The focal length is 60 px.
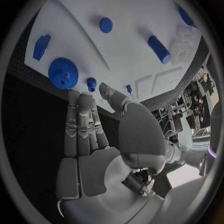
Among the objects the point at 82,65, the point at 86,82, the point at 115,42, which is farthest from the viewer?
the point at 86,82

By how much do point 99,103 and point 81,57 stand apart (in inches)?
6.53

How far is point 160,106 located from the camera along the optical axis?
19.21 inches

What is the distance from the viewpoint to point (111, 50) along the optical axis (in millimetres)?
77

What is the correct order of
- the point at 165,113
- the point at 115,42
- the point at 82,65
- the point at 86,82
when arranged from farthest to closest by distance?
1. the point at 165,113
2. the point at 86,82
3. the point at 82,65
4. the point at 115,42

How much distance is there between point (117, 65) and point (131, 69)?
0.134 feet

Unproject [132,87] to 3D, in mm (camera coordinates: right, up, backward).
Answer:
(71, 63, -185)

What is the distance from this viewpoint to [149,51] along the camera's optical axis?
0.265 feet

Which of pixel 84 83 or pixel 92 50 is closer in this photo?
pixel 92 50

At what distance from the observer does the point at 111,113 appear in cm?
40.0

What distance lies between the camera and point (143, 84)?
170 mm

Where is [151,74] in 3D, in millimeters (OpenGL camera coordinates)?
(114, 83, -141)

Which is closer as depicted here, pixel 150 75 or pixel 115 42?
pixel 115 42

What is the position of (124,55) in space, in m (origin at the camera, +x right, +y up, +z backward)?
(0.025, 0.076, -0.089)

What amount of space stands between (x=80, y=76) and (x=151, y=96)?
30.9cm

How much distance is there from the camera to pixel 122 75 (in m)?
0.138

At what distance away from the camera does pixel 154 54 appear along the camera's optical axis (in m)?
0.086

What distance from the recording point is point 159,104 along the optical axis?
0.443 metres

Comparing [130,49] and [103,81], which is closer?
[130,49]

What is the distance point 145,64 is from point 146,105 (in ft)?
1.086

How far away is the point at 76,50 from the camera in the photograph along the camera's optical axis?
70 mm

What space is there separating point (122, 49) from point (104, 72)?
5.6 centimetres

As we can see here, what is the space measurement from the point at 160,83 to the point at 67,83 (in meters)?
0.276
